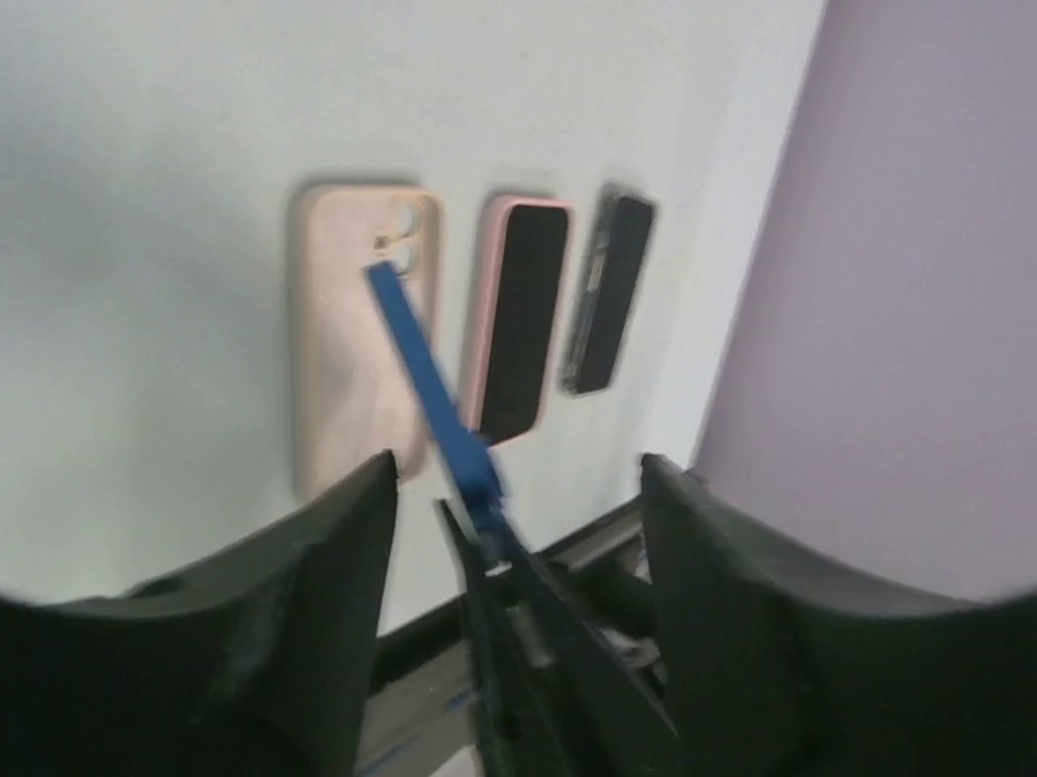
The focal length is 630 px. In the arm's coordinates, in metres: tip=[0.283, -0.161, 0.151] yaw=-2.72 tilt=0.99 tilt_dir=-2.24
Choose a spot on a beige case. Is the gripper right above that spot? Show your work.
Beige case: at (358, 411)
Where the gripper would land: (194, 333)
Gap right in the image ≈ 0.068 m
Gap up in the image ≈ -0.064 m
Image right, in the arm's axes = (cos(yaw), sin(yaw)) = (cos(-2.72), sin(-2.72)) = (-0.912, -0.409)
Image up, in the arm's axes = (-sin(yaw), cos(yaw)) = (0.409, -0.912)
Move = gap right × image right + gap up × image up = 0.068 × (-0.912, -0.409) + (-0.064) × (0.409, -0.912) = (-0.088, 0.031) m
Goal = tip + move = (0.283, -0.161) + (-0.088, 0.031) = (0.195, -0.130) m
Distance to move = √((-0.088)² + 0.031²) = 0.093 m
Lined up (within 0.02 m)? 0.093 ≥ 0.02, so no
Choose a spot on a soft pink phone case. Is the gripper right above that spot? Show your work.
Soft pink phone case: at (495, 222)
Where the gripper would land: (194, 333)
Gap right in the image ≈ 0.163 m
Gap up in the image ≈ 0.009 m
Image right, in the arm's axes = (cos(yaw), sin(yaw)) = (cos(-2.72), sin(-2.72)) = (-0.912, -0.409)
Image up, in the arm's axes = (-sin(yaw), cos(yaw)) = (0.409, -0.912)
Move = gap right × image right + gap up × image up = 0.163 × (-0.912, -0.409) + 0.009 × (0.409, -0.912) = (-0.145, -0.075) m
Goal = tip + move = (0.283, -0.161) + (-0.145, -0.075) = (0.138, -0.236) m
Distance to move = √((-0.145)² + (-0.075)²) = 0.163 m
Lined up (within 0.02 m)? 0.163 ≥ 0.02, so no
